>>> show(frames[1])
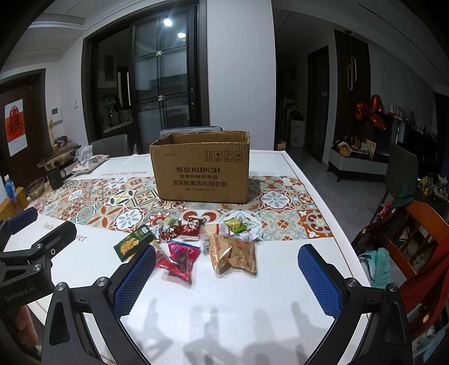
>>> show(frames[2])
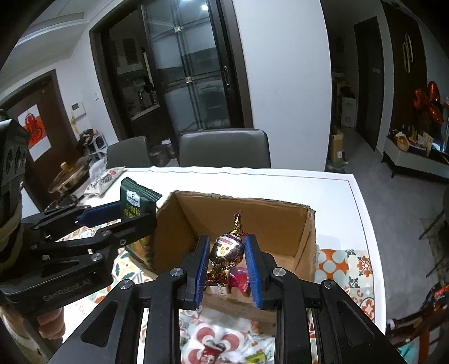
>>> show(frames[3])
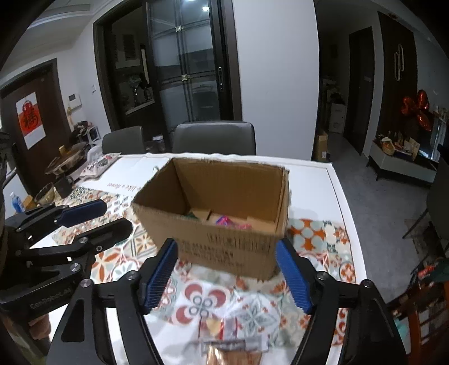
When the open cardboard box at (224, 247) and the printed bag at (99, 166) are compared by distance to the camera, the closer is the open cardboard box.
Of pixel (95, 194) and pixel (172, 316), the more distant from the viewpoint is pixel (95, 194).
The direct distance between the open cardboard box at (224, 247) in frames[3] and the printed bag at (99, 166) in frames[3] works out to 30.5 in.
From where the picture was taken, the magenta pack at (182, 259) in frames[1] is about 10.3 in away.
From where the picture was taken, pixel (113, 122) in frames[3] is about 63.1 in away.
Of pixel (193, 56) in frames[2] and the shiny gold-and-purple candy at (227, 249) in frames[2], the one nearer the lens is the shiny gold-and-purple candy at (227, 249) in frames[2].
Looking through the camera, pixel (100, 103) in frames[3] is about 55.7 in away.
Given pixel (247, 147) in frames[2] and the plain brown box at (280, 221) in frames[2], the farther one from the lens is pixel (247, 147) in frames[2].
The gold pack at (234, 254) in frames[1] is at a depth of 9.9 in.
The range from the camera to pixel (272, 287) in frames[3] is 10.6 in.
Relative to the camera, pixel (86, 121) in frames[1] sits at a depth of 56.5 in.
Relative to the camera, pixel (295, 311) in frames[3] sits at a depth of 9.0 in.
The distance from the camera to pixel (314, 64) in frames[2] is 31.3 in.
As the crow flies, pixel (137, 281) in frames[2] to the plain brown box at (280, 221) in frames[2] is 13.3 in.
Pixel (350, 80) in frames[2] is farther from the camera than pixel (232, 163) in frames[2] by 57.1 in.
